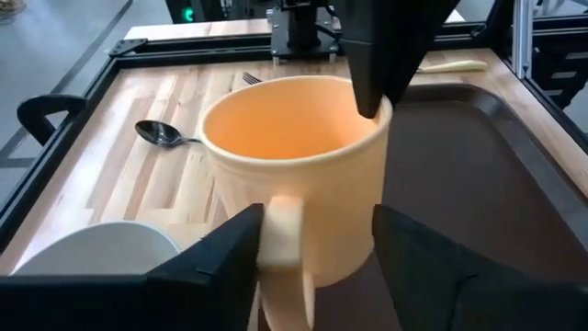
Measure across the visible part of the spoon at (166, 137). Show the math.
Actual span ~ 3.6 cm
Opposite edges: (163, 147), (171, 125)
Span in the image = sqrt((171 - 163)**2 + (147 - 125)**2) = 23 px
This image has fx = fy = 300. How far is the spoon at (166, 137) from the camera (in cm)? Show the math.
Distance = focal length * actual span / span in the image = 300 * 3.6 / 23 = 47.0 cm
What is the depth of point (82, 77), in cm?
221.4
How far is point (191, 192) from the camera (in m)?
0.38
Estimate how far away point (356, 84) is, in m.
0.14
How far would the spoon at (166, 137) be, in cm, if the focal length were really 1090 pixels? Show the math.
Distance = focal length * actual span / span in the image = 1090 * 3.6 / 23 = 170.6 cm
